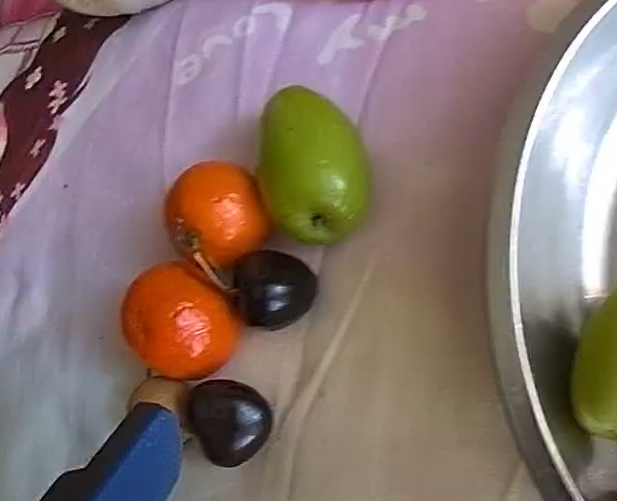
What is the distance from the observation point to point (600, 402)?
0.399ft

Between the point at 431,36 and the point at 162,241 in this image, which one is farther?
the point at 162,241

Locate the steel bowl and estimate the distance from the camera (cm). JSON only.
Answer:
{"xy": [601, 59], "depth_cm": 15.2}

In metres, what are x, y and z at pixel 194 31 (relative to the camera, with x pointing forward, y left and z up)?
(0.255, 0.055, 0.099)

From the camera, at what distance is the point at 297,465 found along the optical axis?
0.18 m

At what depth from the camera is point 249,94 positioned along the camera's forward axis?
0.755 ft

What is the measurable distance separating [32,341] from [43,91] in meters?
0.14

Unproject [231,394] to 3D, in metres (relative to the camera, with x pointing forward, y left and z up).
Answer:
(0.181, 0.025, -0.045)

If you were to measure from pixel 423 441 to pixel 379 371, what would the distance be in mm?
26

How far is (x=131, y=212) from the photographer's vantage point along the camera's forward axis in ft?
0.78

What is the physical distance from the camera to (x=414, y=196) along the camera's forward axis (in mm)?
189

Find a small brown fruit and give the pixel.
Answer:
(158, 394)

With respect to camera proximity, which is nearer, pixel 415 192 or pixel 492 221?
pixel 492 221

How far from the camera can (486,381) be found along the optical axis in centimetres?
16.2

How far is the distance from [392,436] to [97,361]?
0.13 meters

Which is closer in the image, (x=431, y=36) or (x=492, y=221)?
(x=492, y=221)

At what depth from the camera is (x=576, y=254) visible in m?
0.15

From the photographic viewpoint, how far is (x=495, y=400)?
0.16m

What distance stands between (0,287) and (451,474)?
0.23 metres
